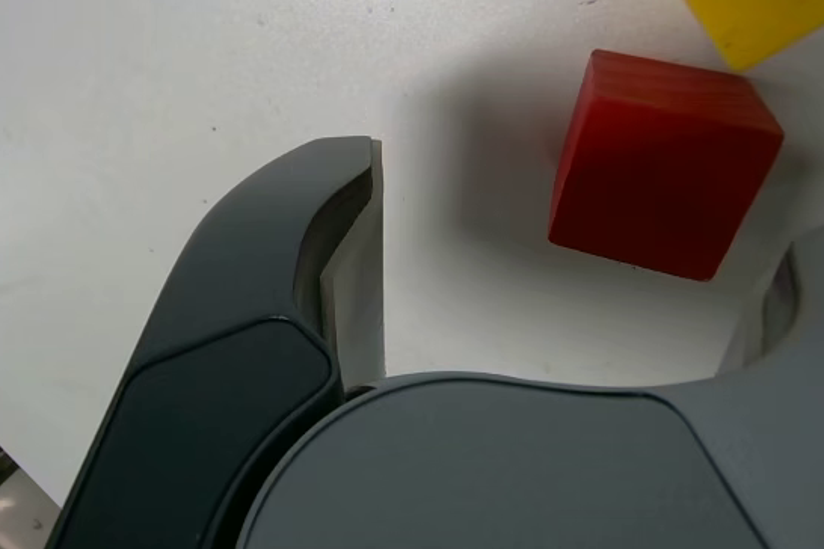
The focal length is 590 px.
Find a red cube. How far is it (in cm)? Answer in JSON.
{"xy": [664, 165], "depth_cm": 13.0}
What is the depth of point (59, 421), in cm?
37.0
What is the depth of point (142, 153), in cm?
23.2
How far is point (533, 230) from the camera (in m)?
0.19
